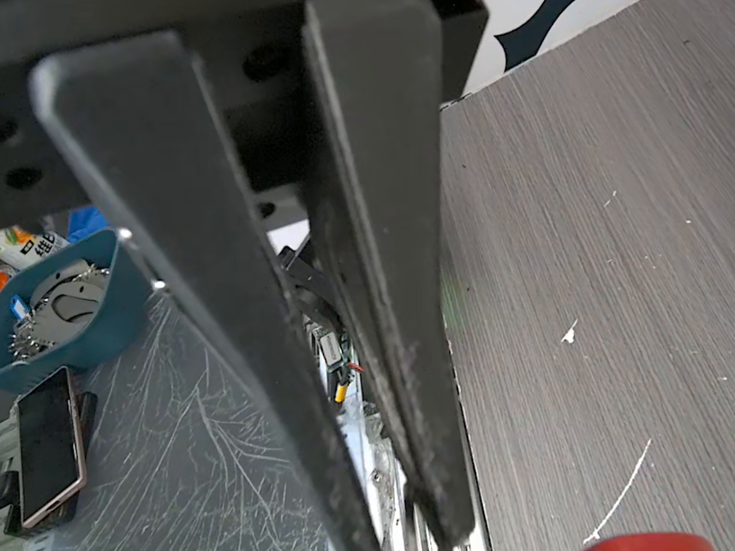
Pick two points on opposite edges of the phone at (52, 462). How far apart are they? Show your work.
True size ~ 15.9 cm
Opposite edges: (51, 375), (53, 511)
Size in the image = sqrt((53 - 51)**2 + (511 - 375)**2) = 136 px
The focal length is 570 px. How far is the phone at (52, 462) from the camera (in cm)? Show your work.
Distance from the camera = focal length * true size / size in the image = 570 * 15.9 / 136 = 66.6 cm
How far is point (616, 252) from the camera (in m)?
0.473
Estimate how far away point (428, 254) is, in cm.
9.0
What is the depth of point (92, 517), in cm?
58.6
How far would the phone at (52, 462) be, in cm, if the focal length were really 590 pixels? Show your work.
Distance from the camera = focal length * true size / size in the image = 590 * 15.9 / 136 = 69.0 cm
